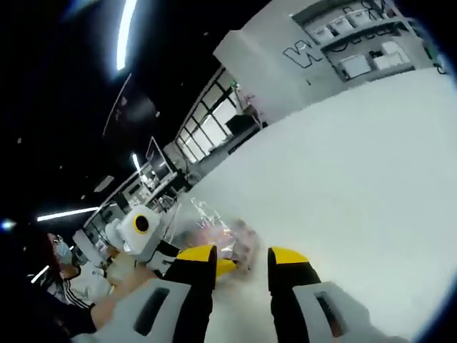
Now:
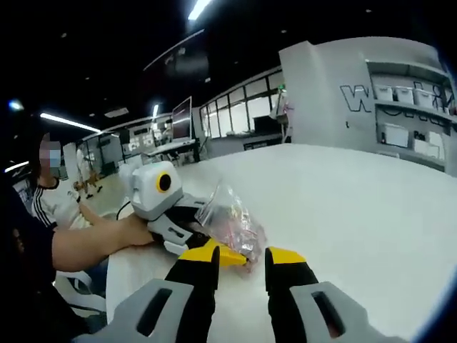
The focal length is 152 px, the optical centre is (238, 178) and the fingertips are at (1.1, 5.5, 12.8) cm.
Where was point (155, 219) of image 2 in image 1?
[150, 258]
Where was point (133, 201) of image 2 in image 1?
[126, 252]
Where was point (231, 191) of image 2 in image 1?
[203, 204]
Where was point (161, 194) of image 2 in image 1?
[144, 235]
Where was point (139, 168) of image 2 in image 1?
[120, 222]
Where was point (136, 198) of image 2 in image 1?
[126, 248]
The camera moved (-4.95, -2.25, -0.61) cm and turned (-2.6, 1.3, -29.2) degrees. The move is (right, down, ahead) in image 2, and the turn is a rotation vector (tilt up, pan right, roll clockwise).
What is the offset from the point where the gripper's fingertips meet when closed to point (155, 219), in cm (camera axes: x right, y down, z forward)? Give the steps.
Match in image 1: (150, 258)
Lens distortion: too large to triangulate
Estimated depth ≈ 17.1 cm
Right of the camera ≈ -10.8 cm
Down from the camera ≈ 5.3 cm
Offset = (right, down, depth) - fingertips = (-10.8, 5.3, 17.1) - (1.1, 5.5, 12.8) = (-11.9, -0.2, 4.3) cm
If I closed now, would that point be between the fingertips? no
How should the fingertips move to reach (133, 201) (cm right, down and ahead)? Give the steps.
Match in image 1: (126, 252)
Lens distortion: too large to triangulate
Estimated depth ≈ 16.1 cm
Right of the camera ≈ -13.7 cm
Down from the camera ≈ 3.1 cm
Offset = (right, down, depth) - fingertips = (-13.7, 3.1, 16.1) - (1.1, 5.5, 12.8) = (-14.8, -2.4, 3.3) cm
If I closed now, would that point be between the fingertips? no
